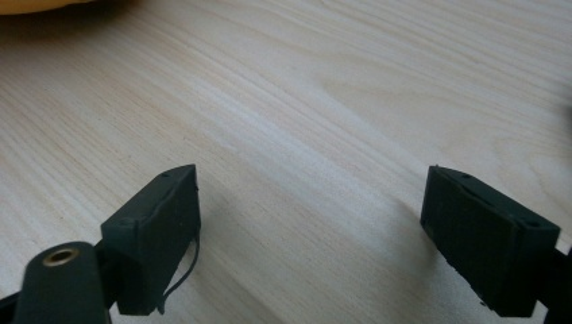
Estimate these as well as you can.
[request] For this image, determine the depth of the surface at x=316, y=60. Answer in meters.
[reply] Depth: 0.142 m.
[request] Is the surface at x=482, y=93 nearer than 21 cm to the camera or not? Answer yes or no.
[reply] yes
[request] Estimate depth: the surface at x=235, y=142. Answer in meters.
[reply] 0.119 m from the camera.
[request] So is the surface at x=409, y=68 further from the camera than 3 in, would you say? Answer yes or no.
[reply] yes
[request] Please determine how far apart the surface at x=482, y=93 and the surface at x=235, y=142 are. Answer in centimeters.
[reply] I'd say 11.3 cm.
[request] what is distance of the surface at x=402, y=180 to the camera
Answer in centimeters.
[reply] The surface at x=402, y=180 sits about 11.1 cm away.
